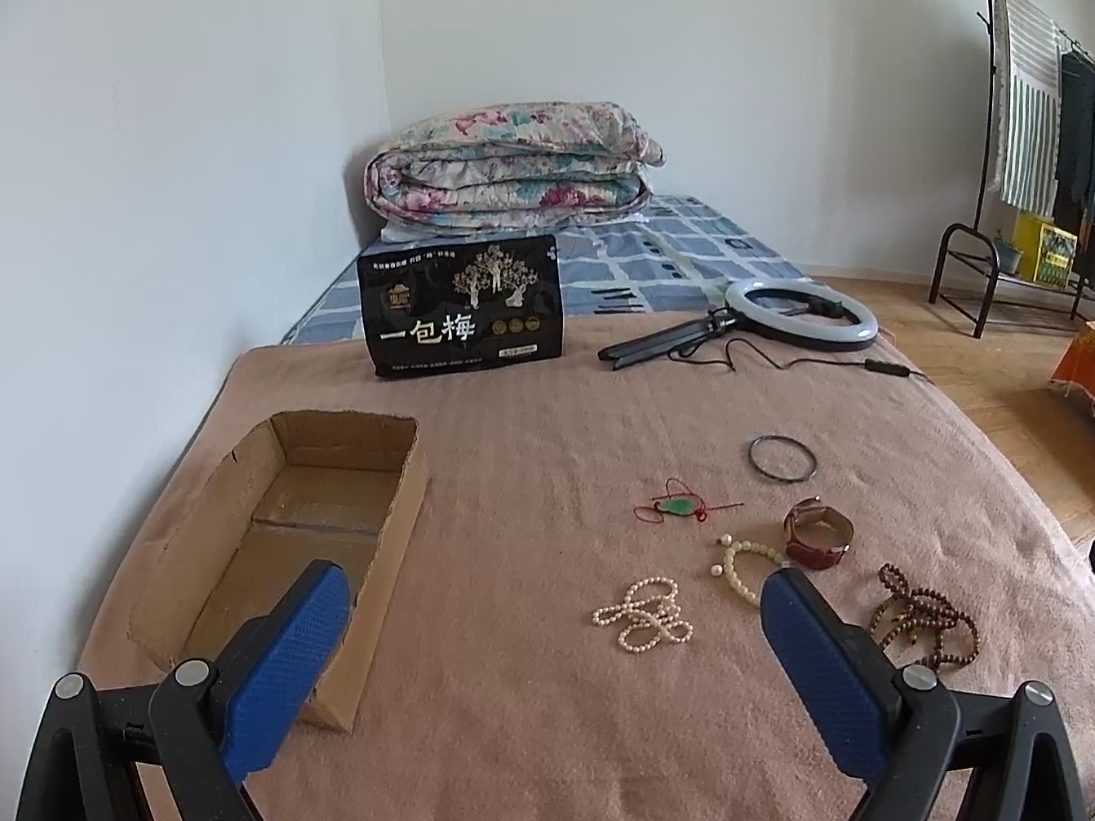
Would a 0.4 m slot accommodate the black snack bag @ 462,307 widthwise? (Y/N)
Y
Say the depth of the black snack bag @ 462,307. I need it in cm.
approximately 56.3 cm
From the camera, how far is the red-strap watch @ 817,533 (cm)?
approximately 36.3 cm
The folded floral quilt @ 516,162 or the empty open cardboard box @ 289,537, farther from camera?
the folded floral quilt
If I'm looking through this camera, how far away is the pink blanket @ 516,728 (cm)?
approximately 25.9 cm
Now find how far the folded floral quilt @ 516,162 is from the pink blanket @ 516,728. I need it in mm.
approximately 1160 mm
